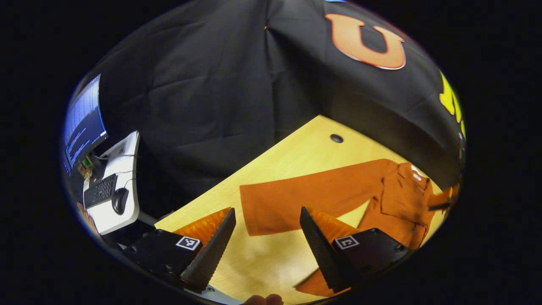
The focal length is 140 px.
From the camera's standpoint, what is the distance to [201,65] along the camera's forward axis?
0.377m

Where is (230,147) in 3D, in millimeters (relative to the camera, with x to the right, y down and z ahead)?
(-217, -51, 710)

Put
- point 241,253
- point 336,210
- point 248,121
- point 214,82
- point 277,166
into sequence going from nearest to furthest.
point 241,253 < point 336,210 < point 277,166 < point 214,82 < point 248,121

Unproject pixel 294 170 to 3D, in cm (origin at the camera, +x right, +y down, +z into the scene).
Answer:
(5.7, 3.8, 31.6)

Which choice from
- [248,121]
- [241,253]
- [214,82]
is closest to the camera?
[241,253]

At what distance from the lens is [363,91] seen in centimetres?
34.4

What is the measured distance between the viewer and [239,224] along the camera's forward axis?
0.212 meters

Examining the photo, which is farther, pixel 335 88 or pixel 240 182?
pixel 335 88

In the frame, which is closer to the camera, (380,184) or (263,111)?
(380,184)

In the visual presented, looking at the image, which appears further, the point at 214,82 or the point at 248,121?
the point at 248,121

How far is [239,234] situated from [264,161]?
0.670ft

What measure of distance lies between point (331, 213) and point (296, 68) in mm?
586

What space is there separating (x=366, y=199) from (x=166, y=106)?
81.2cm

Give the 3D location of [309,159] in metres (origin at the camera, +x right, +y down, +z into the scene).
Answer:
(0.103, 0.010, 0.347)

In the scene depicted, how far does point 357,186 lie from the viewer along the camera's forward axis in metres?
0.272

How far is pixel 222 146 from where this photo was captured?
691 mm

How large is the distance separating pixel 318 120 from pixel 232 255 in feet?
1.932

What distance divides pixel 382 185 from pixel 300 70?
557 millimetres

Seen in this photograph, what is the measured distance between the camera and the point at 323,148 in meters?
0.388

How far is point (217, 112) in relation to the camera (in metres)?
0.554

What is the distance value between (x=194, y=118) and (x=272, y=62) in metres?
0.450

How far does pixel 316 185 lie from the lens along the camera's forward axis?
0.279 metres

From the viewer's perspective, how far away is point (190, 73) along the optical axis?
0.387m
